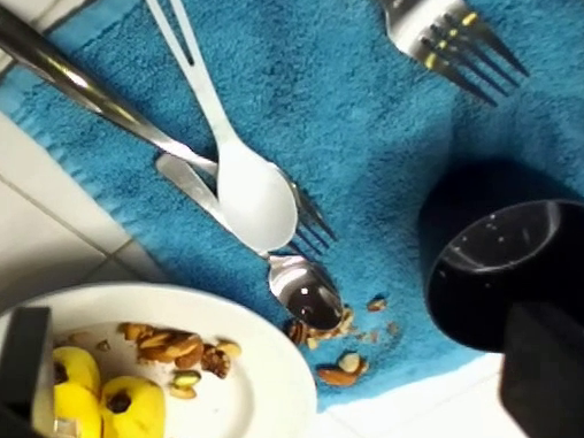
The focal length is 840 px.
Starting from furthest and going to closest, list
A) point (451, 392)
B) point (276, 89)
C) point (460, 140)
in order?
1. point (451, 392)
2. point (460, 140)
3. point (276, 89)

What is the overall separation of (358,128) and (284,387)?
0.520ft

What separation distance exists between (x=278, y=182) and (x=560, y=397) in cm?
24.9

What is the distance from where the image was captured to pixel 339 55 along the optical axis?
35.8cm

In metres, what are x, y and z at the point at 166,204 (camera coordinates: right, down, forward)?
(-0.059, -0.007, 0.393)

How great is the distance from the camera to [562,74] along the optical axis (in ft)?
1.256

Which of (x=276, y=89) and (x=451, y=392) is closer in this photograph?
(x=276, y=89)

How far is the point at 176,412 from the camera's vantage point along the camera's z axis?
1.577 feet

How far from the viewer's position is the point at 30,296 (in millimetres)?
421

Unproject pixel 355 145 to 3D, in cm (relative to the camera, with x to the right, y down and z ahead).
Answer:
(2.7, -3.3, 38.8)

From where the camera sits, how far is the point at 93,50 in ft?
1.112

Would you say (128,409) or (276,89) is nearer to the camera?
(276,89)

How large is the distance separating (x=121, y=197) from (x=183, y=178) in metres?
0.032

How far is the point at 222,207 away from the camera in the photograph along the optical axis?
0.393m

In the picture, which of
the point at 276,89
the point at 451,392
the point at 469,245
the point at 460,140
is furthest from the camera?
the point at 451,392

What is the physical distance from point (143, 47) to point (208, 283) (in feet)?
0.453

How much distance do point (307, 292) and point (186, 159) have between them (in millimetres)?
101

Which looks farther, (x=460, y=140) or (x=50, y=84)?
(x=460, y=140)

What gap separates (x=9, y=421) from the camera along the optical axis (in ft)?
0.360

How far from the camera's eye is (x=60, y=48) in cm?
33.6

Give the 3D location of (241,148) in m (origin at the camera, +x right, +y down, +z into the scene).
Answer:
(-0.022, -0.031, 0.375)

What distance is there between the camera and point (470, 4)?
1.158 feet
